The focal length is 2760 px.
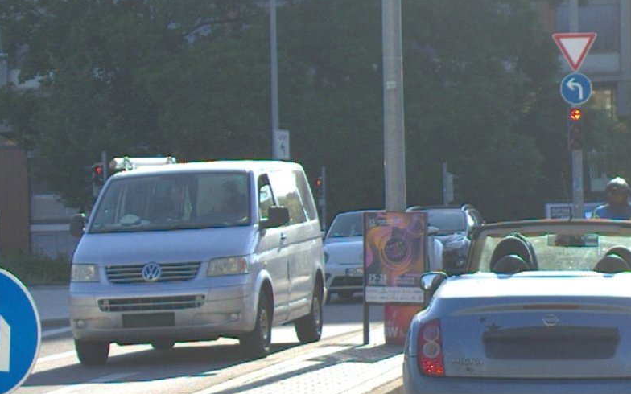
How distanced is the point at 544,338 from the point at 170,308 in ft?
40.7

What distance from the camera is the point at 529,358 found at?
14.3 meters

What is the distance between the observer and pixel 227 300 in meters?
26.3

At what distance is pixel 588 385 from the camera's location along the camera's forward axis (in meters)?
14.1

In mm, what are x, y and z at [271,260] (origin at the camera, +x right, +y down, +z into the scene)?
(-420, 603, 26574)

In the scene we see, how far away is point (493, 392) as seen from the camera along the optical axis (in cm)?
1423

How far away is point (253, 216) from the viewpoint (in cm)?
2713

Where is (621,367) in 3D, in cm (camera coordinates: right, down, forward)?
(156, 87, 1408)

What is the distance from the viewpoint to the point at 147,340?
88.3ft

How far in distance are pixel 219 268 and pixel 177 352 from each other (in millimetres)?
2498

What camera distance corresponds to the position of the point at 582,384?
558 inches

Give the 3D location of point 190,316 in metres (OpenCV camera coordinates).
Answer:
(-1.20, 1.14, 26.43)

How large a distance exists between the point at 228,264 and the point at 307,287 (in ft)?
5.25

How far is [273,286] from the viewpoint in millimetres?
26462

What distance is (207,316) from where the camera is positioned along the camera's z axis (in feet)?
85.8

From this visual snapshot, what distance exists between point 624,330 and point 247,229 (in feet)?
42.2
